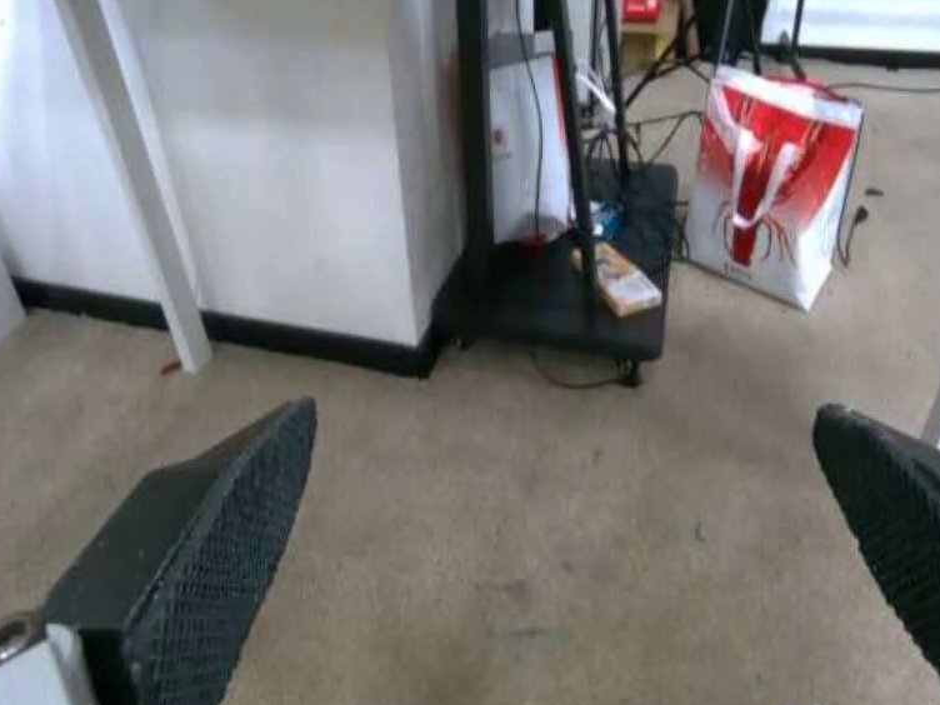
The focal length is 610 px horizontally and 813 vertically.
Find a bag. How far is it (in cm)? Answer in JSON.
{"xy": [778, 136], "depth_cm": 115.3}
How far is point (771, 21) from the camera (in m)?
2.508
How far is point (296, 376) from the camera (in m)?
1.110
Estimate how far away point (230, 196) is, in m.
1.036
